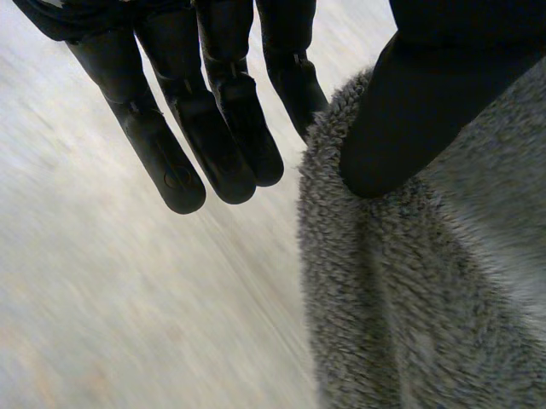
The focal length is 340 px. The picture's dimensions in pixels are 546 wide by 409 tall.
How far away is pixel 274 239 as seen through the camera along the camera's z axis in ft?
1.920

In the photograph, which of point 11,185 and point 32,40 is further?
point 32,40

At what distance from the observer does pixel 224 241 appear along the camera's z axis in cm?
56.7

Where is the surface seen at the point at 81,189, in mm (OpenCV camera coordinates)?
(-322, -30, 558)

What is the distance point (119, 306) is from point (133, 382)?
0.351 ft

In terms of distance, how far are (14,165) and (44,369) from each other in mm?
332

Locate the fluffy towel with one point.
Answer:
(409, 298)

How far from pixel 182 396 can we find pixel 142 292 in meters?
0.159

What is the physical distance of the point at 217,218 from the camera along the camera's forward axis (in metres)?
0.581

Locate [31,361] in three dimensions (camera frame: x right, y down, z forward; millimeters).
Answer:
(-324, 207, 444)

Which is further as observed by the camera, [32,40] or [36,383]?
[32,40]

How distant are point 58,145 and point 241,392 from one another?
0.512 metres

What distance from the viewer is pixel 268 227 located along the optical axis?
593mm

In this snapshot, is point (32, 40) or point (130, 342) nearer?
point (130, 342)

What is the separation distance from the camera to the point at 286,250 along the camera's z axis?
1.902 ft

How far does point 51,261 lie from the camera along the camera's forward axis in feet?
1.645

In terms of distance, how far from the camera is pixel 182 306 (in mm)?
510

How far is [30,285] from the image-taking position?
1.581ft
